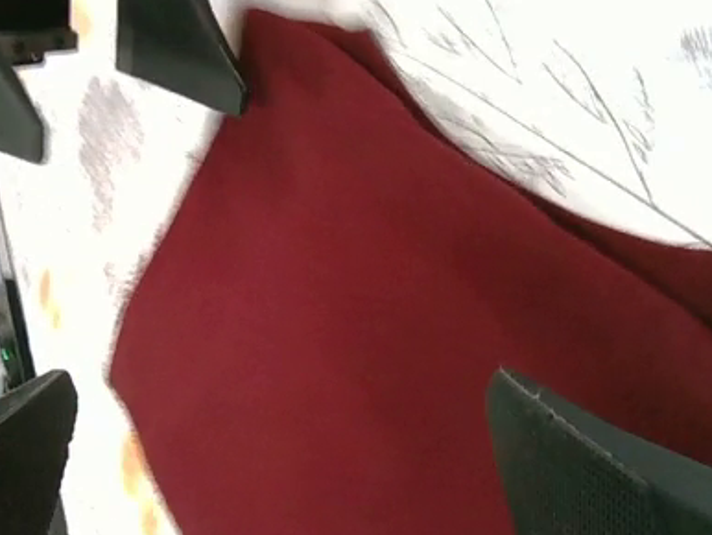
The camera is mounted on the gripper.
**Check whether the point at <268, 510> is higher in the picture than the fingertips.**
no

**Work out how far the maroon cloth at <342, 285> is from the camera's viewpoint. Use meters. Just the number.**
0.245

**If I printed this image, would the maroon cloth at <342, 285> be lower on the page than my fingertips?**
no

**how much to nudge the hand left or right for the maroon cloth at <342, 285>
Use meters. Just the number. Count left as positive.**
-0.020

